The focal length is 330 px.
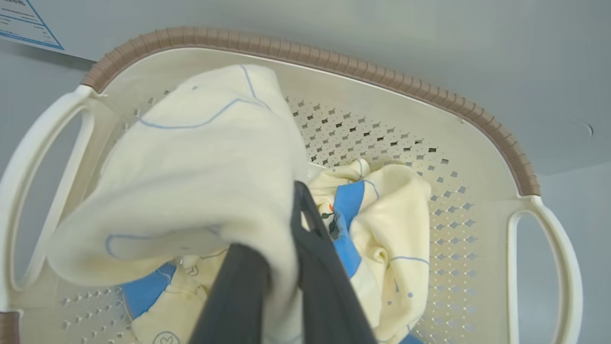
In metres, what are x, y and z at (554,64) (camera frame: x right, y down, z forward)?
(0.135, -0.058, 0.183)

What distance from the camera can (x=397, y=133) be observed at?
252mm

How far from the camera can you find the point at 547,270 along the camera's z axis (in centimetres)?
39.6

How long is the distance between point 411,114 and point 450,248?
11.0cm

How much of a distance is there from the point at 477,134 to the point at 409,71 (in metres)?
0.06

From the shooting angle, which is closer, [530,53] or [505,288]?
[530,53]

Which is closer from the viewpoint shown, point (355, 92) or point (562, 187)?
point (355, 92)

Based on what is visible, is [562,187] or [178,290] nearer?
[178,290]

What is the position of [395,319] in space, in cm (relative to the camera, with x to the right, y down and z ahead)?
(6.0, 9.8, 23.5)

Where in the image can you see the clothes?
(203, 178)

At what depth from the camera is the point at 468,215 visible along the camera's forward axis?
0.838 feet

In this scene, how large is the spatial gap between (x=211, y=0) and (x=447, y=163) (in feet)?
0.65

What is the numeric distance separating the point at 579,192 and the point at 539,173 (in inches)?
6.47

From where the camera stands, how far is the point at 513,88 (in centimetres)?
21.0

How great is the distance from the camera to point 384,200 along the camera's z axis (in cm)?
27.2

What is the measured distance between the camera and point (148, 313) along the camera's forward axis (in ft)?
0.72

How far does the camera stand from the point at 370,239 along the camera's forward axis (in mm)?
259

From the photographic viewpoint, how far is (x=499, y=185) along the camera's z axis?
23.5 centimetres
